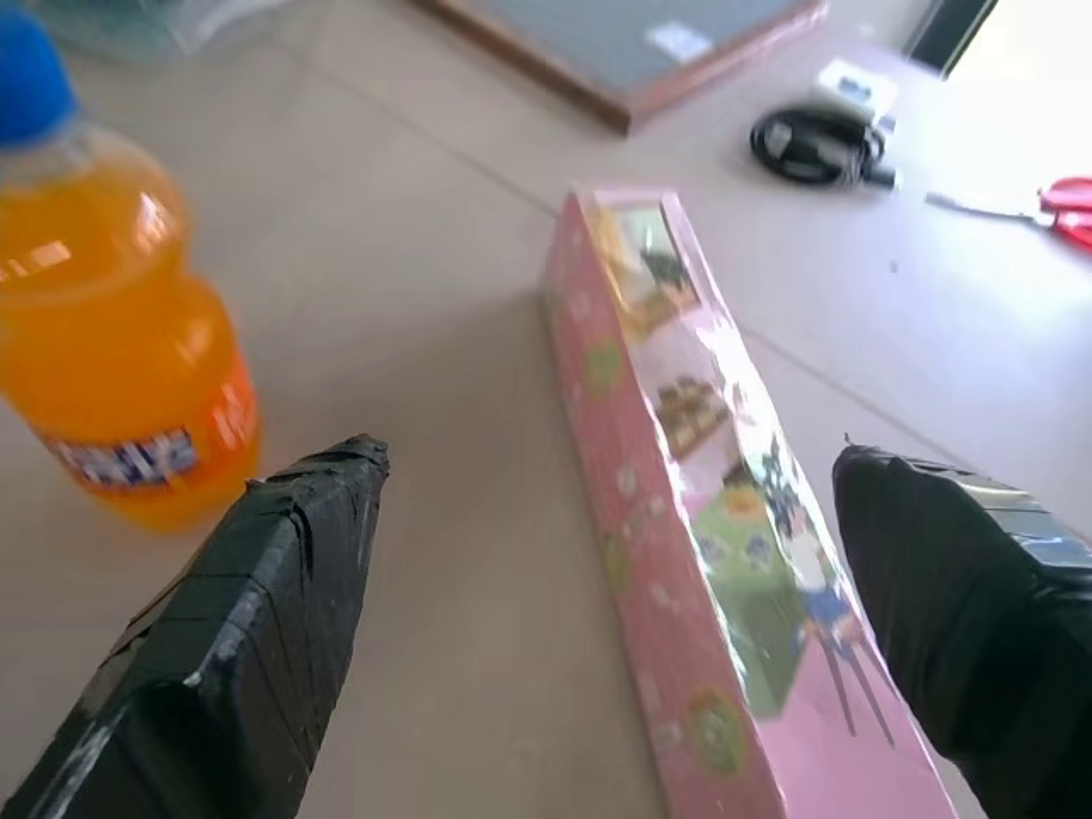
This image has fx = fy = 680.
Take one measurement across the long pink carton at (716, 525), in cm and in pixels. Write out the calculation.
Real span ≈ 7.3 cm
Opposite edges: (608, 573), (810, 484)
Span in the image = √((810 - 608)² + (573 - 484)²) = 221 px
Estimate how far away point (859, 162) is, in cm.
41.3
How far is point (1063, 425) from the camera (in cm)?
32.5
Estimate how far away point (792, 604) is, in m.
0.186
